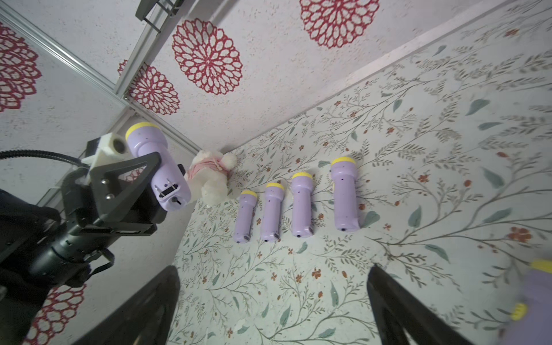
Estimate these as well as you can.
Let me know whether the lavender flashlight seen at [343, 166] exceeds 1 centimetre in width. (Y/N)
Y.
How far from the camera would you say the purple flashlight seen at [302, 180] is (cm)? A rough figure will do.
About 40 centimetres.
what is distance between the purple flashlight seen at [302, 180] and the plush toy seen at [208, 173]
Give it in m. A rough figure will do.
About 0.36 metres.
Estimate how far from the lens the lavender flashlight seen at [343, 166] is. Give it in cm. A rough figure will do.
About 35 centimetres.
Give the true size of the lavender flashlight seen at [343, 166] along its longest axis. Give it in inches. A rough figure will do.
About 5 inches.
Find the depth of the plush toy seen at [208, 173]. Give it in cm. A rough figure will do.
About 64 centimetres.
